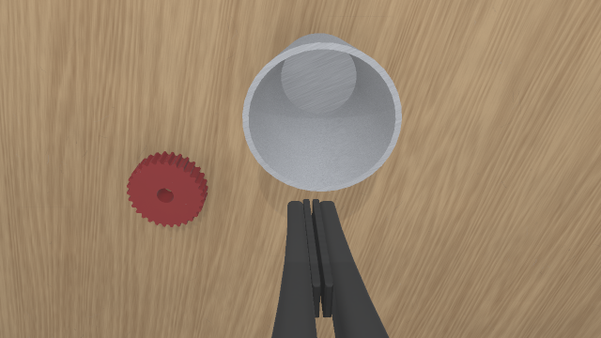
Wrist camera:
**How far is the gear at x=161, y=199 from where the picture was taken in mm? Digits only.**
319

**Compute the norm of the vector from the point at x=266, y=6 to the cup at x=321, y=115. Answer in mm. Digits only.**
76

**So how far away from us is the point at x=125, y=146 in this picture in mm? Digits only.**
315

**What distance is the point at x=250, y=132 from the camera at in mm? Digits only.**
220

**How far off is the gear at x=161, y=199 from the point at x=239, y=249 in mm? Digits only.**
75

